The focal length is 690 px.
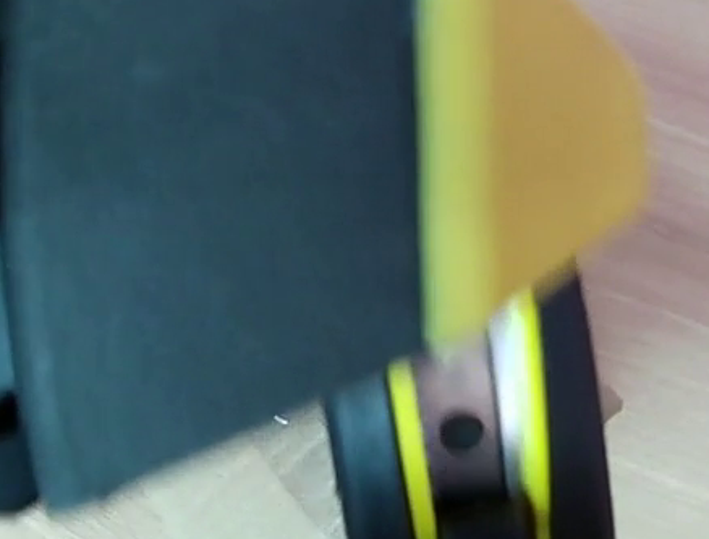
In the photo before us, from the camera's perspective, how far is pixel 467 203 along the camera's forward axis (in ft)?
0.160

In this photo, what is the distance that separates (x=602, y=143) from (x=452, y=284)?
2.8 centimetres

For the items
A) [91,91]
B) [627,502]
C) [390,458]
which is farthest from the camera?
[627,502]

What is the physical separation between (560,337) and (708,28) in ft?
1.396

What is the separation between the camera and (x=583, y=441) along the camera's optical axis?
7.6 cm

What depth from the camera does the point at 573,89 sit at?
0.059 m

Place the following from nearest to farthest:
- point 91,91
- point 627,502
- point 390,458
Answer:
point 91,91 → point 390,458 → point 627,502

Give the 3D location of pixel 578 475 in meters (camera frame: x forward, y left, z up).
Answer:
(0.076, -0.026, -0.024)

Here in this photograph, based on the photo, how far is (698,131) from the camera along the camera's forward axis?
0.374m

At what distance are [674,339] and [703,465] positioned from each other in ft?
0.232

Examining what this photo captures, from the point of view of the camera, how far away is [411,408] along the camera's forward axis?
75 millimetres

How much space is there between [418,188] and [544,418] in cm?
4.0

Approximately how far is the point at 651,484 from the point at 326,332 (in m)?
0.325

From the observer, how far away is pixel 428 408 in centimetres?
7.5

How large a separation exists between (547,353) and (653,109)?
36.8 cm

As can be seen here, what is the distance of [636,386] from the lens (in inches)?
13.13

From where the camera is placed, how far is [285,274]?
0.153ft

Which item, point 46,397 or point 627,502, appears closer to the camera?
point 46,397

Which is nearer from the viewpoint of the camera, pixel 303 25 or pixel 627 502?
pixel 303 25

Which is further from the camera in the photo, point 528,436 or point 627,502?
point 627,502

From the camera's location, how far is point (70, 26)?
0.138 feet

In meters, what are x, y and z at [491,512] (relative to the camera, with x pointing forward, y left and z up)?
(0.076, -0.016, -0.029)

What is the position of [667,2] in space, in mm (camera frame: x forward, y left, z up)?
(413, -215, 190)
